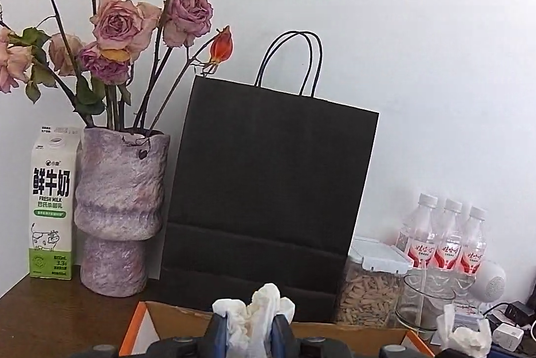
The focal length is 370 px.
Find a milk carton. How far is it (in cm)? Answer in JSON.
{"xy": [54, 152], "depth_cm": 46.6}
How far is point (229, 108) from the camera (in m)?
0.458
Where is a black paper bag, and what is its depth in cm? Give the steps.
Pixel: (273, 168)
Endpoints: (173, 188), (355, 220)
Size in the image = √((355 - 173)² + (220 - 188)²) = 185 px
True size ≈ 24.8 cm
Depth = focal length × true size / size in the image = 370 × 24.8 / 185 = 49.6 cm
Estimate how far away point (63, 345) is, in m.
0.377
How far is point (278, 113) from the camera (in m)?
0.461
